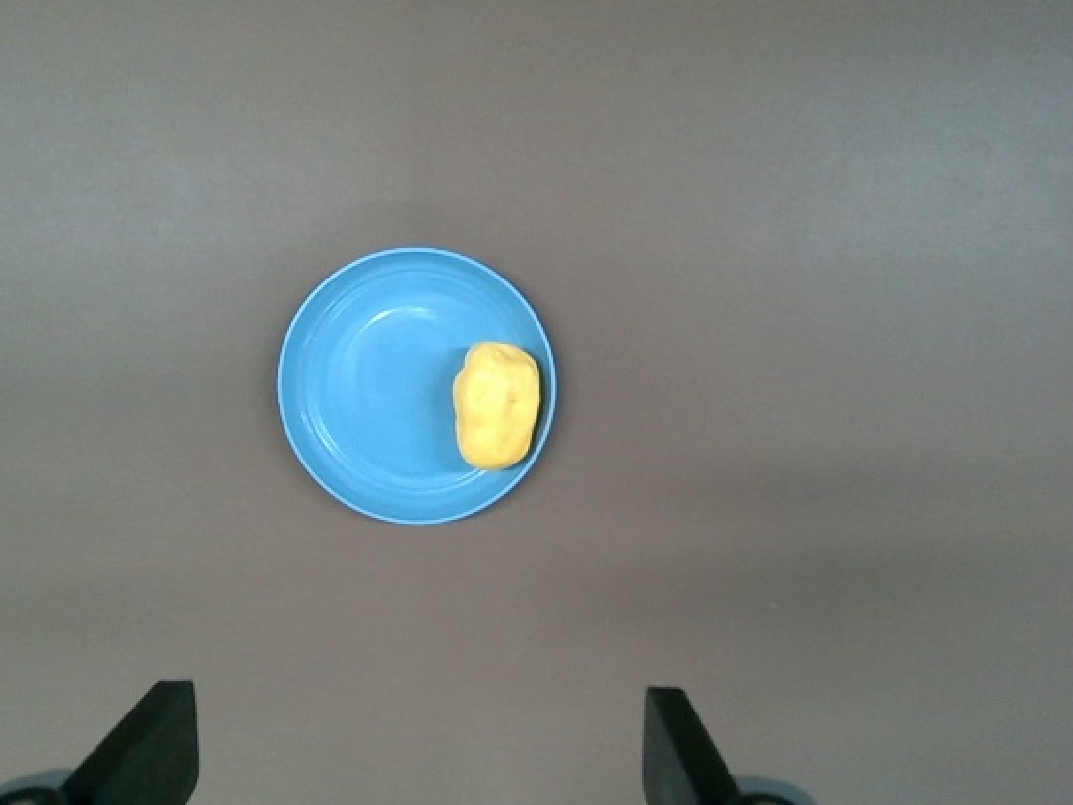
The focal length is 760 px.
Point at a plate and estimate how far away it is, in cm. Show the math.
Position in the image: (378, 343)
Opposite edges: (278, 385), (554, 385)
Apparent size = 554 - 278 = 276 px
Actual size ≈ 20.0 cm
Distance = focal length · actual size / apparent size = 760 · 20.0 / 276 = 55.1 cm
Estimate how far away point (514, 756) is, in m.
0.61
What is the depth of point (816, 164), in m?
0.54
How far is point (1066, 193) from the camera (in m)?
0.54
